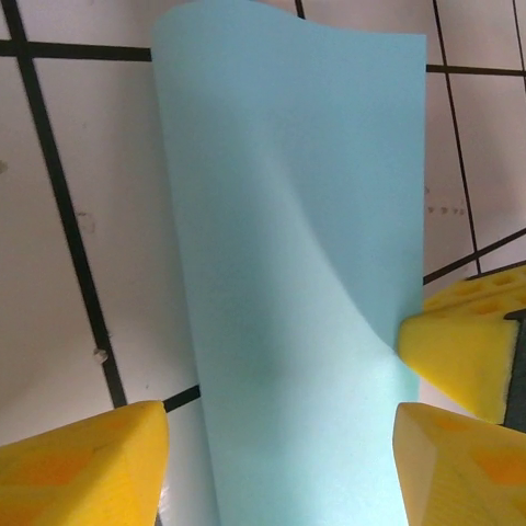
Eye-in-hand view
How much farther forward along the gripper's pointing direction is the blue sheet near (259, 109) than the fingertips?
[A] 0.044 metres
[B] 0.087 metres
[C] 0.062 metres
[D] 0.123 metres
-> C
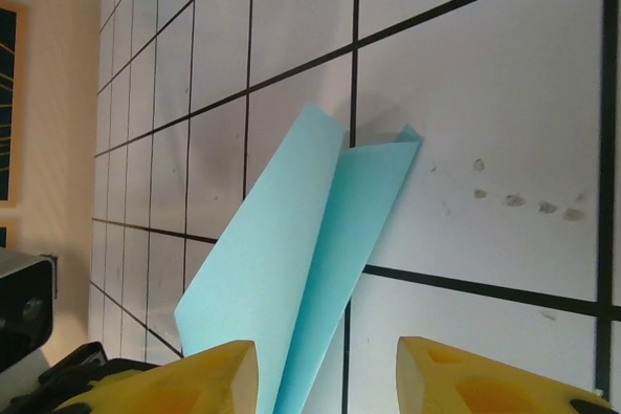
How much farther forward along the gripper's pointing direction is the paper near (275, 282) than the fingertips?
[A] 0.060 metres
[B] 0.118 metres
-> A
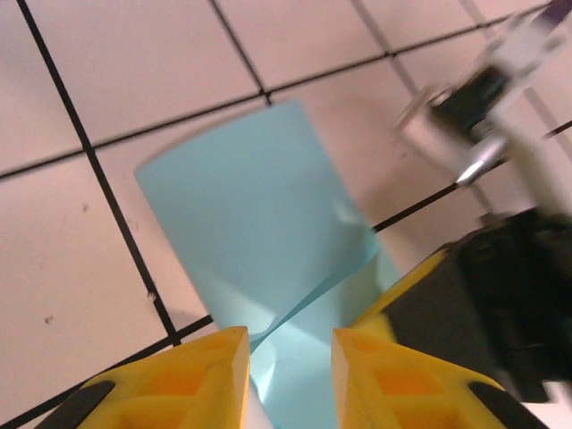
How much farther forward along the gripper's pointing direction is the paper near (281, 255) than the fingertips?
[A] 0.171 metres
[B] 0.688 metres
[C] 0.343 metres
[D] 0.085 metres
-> D
